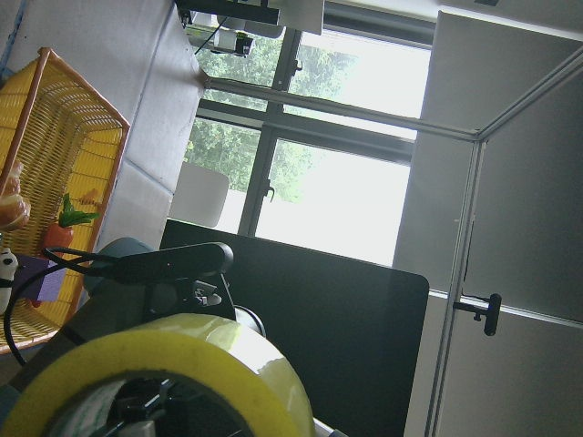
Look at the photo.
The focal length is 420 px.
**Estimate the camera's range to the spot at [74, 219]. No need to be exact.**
73 centimetres or so.

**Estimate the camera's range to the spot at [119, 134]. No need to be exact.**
79 centimetres or so.

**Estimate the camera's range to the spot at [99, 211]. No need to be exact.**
78 centimetres or so.

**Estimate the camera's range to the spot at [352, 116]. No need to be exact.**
136 centimetres or so.

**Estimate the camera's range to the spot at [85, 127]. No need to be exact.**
76 centimetres or so.

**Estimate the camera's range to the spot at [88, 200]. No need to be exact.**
76 centimetres or so.

